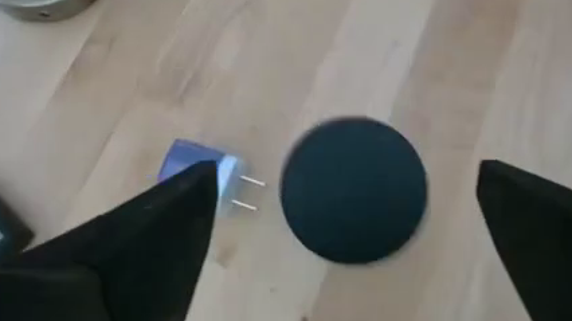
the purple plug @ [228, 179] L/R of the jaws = left
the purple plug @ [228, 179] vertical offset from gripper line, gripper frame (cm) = down: 5.3
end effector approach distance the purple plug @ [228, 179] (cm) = 8.9
